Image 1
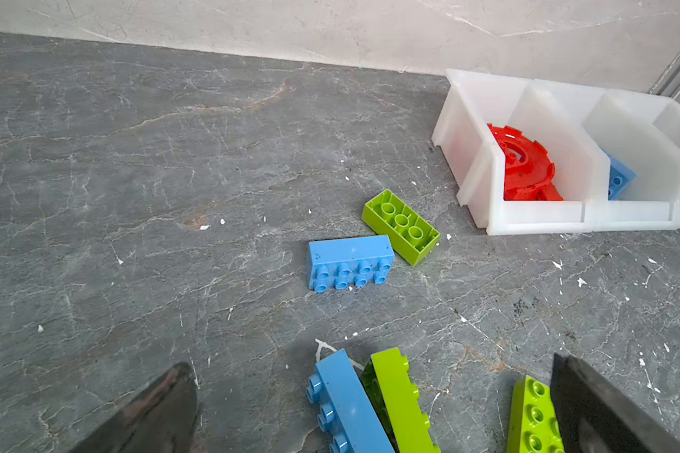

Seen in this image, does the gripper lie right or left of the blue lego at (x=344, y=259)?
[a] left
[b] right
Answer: [b] right
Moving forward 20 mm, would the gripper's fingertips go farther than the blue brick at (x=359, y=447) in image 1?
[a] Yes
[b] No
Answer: [b] No
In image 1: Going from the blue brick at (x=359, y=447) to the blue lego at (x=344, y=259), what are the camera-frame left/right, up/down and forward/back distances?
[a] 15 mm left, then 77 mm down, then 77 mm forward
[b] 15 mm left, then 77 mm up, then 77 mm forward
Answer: [b] 15 mm left, then 77 mm up, then 77 mm forward
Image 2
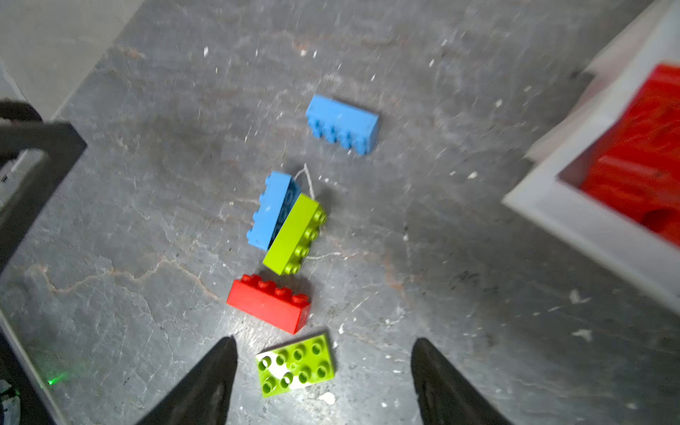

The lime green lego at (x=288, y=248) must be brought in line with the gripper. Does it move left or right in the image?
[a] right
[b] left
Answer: [a] right
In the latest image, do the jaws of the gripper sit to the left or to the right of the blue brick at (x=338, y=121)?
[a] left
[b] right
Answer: [a] left
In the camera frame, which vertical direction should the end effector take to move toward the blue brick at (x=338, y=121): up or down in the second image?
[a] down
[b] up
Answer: [b] up
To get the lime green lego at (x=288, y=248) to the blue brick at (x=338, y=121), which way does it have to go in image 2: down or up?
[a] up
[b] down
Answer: [a] up
